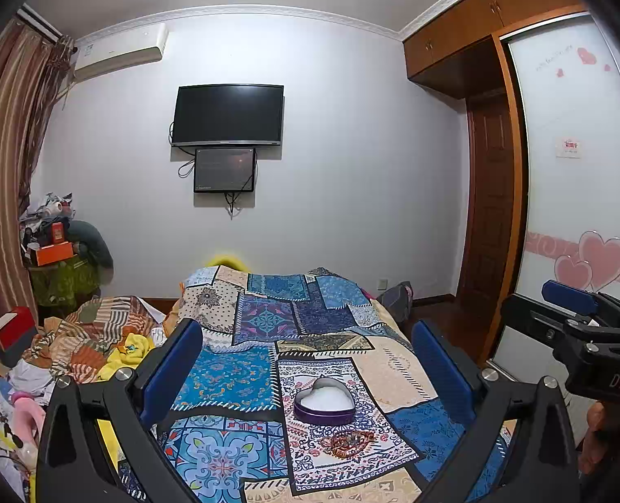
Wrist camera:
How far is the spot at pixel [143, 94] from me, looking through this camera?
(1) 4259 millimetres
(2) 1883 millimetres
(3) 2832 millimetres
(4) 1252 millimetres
4

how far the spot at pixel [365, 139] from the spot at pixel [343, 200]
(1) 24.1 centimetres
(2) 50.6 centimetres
2

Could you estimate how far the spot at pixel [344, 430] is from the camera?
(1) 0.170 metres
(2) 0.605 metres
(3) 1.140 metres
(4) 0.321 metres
4

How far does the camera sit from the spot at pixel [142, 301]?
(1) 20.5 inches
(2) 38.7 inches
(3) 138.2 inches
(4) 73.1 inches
2

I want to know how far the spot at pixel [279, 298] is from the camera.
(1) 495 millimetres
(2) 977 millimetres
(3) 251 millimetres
2

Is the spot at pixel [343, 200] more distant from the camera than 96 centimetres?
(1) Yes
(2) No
1

